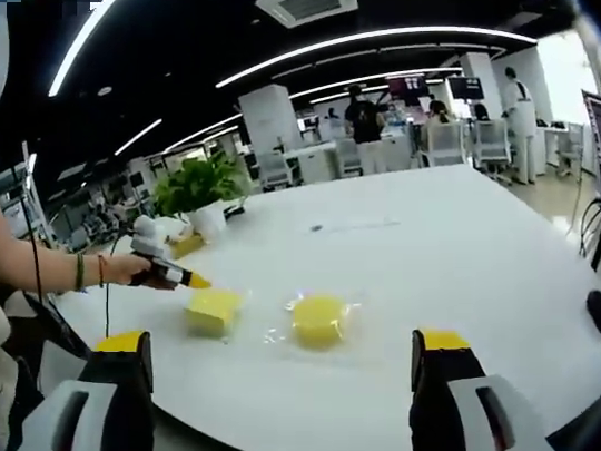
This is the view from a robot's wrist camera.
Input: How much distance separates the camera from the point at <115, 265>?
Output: 33.1 centimetres
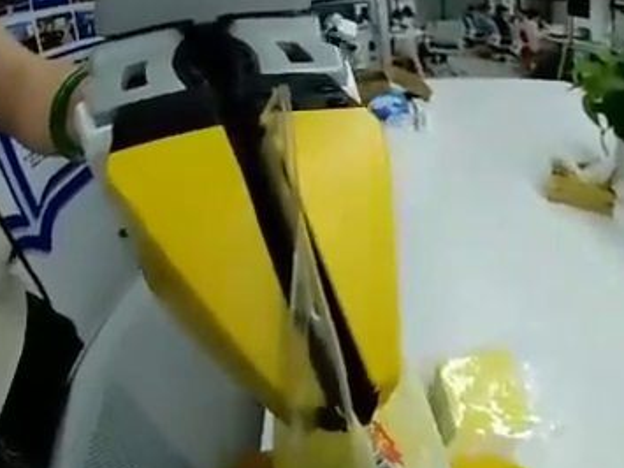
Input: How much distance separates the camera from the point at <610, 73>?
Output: 45.0 centimetres
